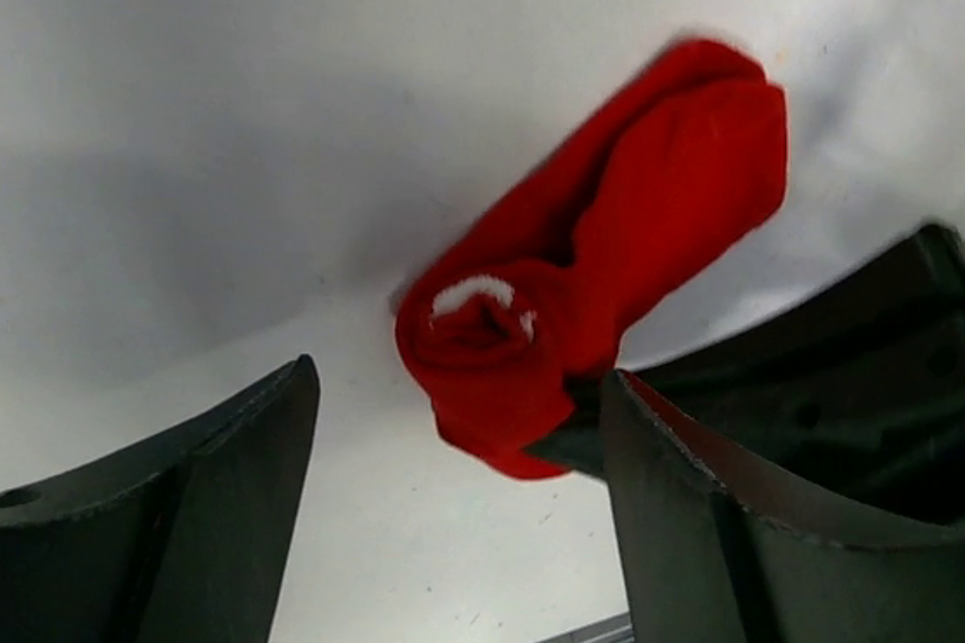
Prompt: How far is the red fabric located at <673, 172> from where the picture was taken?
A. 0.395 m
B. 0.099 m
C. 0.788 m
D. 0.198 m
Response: D. 0.198 m

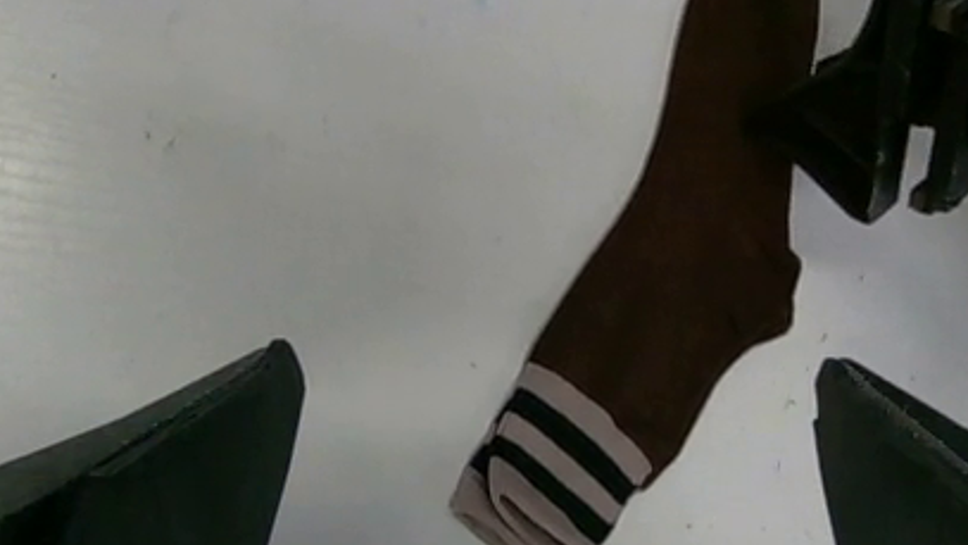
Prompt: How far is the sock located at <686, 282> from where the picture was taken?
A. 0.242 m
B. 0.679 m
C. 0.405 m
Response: C. 0.405 m

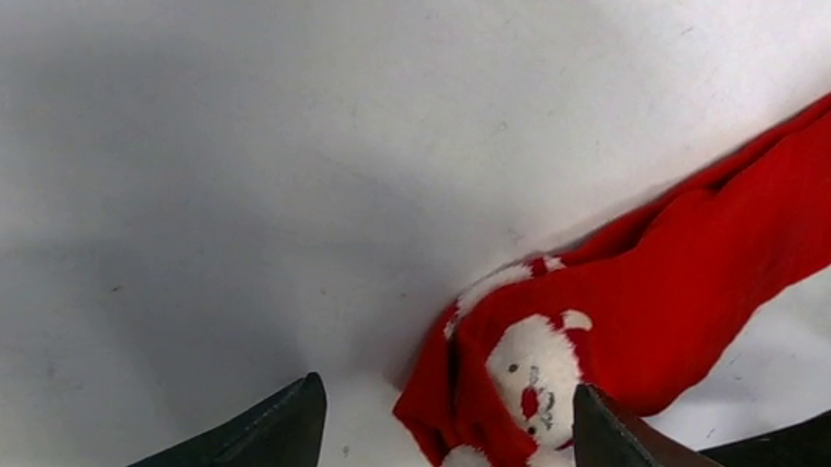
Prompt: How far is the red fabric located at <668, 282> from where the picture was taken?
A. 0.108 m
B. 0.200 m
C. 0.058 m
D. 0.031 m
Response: B. 0.200 m

